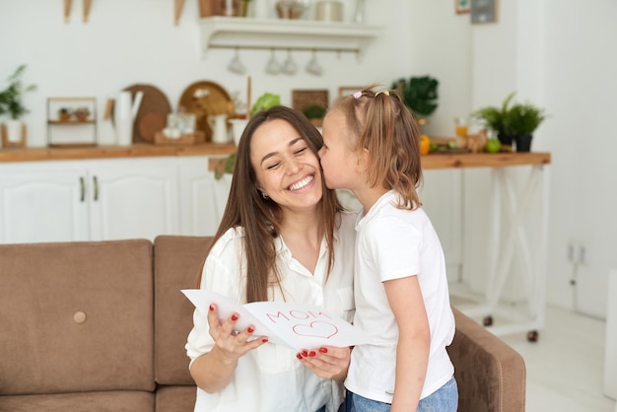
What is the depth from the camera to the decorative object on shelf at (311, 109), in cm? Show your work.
Opposite edges: (316, 89), (316, 126)
Physical span across the line of sight ≈ 25.5 cm
Span in pixels = 126 - 89 = 37 px
Focal length ≈ 800 px
Distance = focal length * physical span / span in pixels = 800 * 25.5 / 37 = 551.4 cm
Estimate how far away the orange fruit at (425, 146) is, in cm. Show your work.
Opposite edges: (425, 134), (425, 155)
Physical span across the line of sight ≈ 9.9 cm
Span in pixels = 155 - 134 = 21 px
Distance = focal length * physical span / span in pixels = 800 * 9.9 / 21 = 377.1 cm
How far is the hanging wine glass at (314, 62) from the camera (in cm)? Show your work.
Opposite edges: (314, 50), (314, 75)
Physical span across the line of sight ≈ 16.7 cm
Span in pixels = 75 - 50 = 25 px
Distance = focal length * physical span / span in pixels = 800 * 16.7 / 25 = 534.4 cm
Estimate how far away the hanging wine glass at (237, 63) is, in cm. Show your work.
Opposite edges: (234, 48), (245, 73)
Physical span across the line of sight ≈ 17.2 cm
Span in pixels = sqrt((245 - 234)^2 + (73 - 48)^2) = 27 px
Distance = focal length * physical span / span in pixels = 800 * 17.2 / 27 = 509.6 cm
